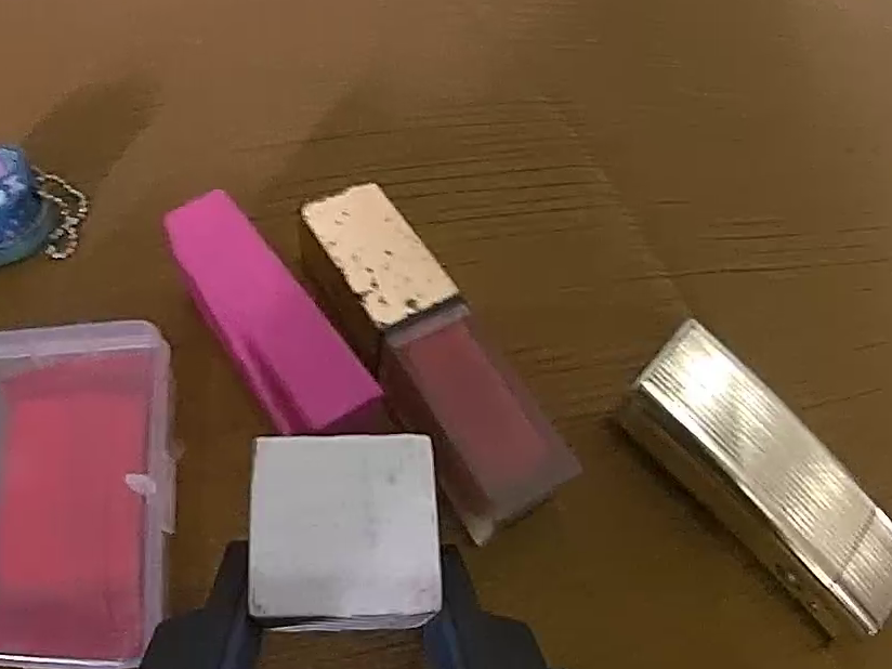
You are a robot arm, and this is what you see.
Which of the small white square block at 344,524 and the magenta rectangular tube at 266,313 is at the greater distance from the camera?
the magenta rectangular tube

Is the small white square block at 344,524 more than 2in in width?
no

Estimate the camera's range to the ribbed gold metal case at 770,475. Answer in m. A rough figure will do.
0.13m

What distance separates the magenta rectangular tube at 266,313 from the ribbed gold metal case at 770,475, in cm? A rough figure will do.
11cm

